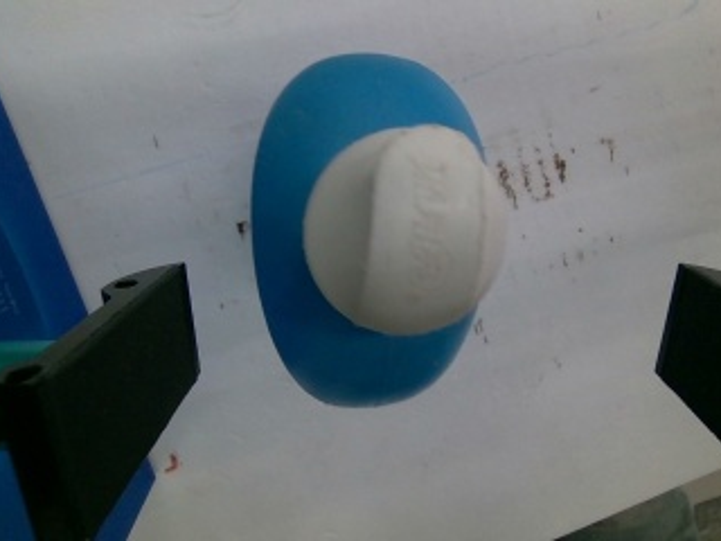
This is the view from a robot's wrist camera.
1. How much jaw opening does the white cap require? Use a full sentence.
To fit around the white cap, the fingers should spread 29 millimetres.
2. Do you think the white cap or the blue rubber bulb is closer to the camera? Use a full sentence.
Between the white cap and the blue rubber bulb, the one closer to the camera is the white cap.
